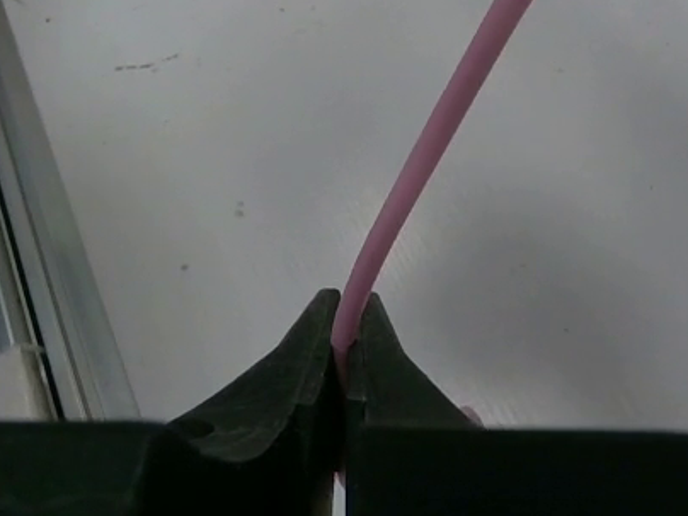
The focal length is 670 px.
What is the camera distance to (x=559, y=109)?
328 mm

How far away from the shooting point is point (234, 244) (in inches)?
13.38

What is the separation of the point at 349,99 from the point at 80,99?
16.6 cm

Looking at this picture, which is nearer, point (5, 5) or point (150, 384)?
point (150, 384)

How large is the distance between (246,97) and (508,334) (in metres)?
0.20

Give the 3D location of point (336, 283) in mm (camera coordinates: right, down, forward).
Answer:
(-3, 12, 320)

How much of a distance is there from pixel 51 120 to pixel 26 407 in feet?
0.56

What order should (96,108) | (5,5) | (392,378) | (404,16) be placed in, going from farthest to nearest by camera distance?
(5,5) > (96,108) > (404,16) > (392,378)

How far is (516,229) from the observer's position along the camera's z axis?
12.19 inches

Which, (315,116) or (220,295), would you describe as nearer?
(220,295)

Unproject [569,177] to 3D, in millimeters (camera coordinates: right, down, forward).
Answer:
(108, -38, 313)

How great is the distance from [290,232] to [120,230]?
3.73 inches

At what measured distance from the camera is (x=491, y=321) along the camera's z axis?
0.30m

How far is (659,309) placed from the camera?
0.28 metres

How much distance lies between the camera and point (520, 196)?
0.32 metres

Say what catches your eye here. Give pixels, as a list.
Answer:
- cord (470, 74)

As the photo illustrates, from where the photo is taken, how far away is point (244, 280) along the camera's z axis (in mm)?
331

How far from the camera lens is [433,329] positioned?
0.30 m
